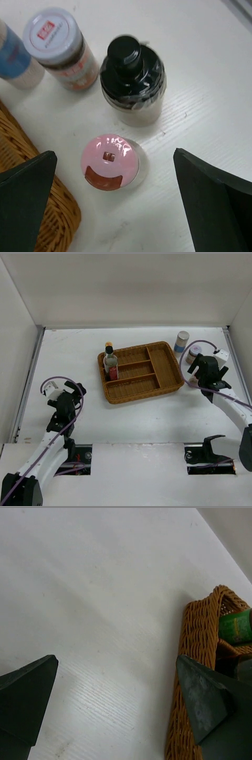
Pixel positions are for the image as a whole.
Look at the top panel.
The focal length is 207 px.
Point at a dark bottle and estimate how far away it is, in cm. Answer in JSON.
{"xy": [132, 79], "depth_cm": 16.6}
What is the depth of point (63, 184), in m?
0.27
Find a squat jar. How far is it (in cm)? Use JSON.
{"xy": [52, 34], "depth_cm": 21.4}
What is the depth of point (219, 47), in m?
0.29
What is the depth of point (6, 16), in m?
0.35
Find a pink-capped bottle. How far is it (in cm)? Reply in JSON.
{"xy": [110, 161], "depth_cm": 16.0}
